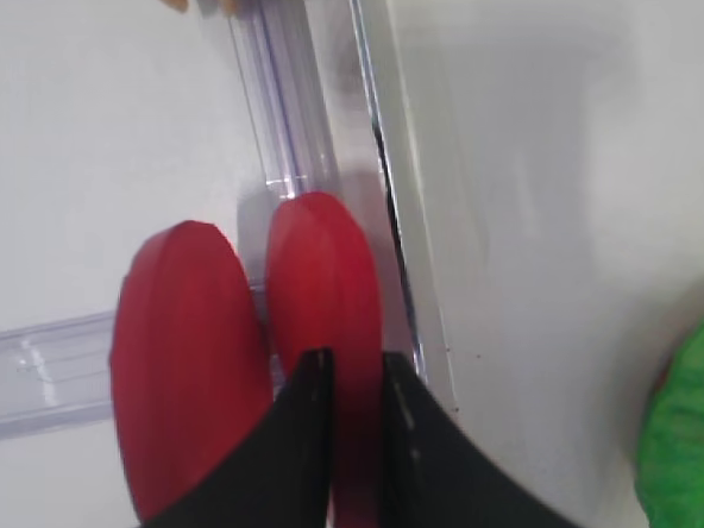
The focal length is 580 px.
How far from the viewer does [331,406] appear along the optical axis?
0.099 metres

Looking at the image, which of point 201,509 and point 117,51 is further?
point 117,51

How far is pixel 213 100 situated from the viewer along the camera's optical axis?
172 millimetres

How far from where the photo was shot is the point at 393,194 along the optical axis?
0.571ft

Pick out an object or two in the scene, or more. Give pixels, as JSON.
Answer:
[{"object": "tomato slice", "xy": [326, 278]}]

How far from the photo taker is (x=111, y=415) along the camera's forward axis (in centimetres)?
19.5

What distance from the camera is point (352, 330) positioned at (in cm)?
10.0

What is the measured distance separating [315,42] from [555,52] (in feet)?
0.225

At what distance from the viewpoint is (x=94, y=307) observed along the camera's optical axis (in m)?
0.187

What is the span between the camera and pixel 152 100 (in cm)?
17.3

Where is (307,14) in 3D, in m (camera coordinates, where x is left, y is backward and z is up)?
(0.013, -0.165, 0.071)

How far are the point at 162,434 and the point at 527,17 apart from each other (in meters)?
0.142

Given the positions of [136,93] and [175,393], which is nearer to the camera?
[175,393]

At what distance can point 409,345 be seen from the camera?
18.4 cm

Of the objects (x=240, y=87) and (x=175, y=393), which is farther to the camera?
(x=240, y=87)

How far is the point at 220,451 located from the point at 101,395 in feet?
0.290

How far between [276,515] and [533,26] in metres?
0.149

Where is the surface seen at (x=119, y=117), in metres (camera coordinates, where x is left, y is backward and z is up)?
(0.070, -0.175, 0.044)
